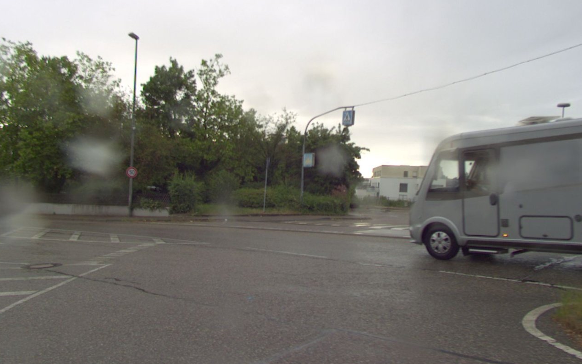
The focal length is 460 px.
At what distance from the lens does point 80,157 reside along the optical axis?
3346 centimetres

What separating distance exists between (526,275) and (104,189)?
100 ft

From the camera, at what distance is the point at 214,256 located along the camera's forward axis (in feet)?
34.2

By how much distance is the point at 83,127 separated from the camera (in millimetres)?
34668

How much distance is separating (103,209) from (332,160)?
15.5m

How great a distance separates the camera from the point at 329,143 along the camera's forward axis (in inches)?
1263

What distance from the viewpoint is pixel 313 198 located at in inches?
1119

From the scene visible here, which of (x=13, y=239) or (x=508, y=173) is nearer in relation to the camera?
(x=508, y=173)

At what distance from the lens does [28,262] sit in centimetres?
985

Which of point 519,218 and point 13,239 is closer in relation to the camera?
point 519,218

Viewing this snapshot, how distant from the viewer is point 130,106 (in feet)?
101

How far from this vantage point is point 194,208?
2584 centimetres

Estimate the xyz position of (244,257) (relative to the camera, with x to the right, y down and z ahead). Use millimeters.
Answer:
(-1040, 1630, 10030)

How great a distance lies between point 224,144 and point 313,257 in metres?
22.0

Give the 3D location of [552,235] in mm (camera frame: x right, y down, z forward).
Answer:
(4525, 911, 8106)

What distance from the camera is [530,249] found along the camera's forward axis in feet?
27.4

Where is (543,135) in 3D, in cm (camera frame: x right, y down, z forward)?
(443, -80, 822)

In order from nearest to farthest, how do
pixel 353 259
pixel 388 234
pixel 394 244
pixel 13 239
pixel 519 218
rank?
pixel 519 218 → pixel 353 259 → pixel 394 244 → pixel 388 234 → pixel 13 239

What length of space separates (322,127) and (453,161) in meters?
25.4

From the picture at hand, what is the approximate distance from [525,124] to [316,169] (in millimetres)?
24489

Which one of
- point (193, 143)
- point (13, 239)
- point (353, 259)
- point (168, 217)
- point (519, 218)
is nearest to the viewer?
point (519, 218)

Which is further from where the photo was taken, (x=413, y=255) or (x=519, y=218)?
(x=413, y=255)

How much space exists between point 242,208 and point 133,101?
29.3ft
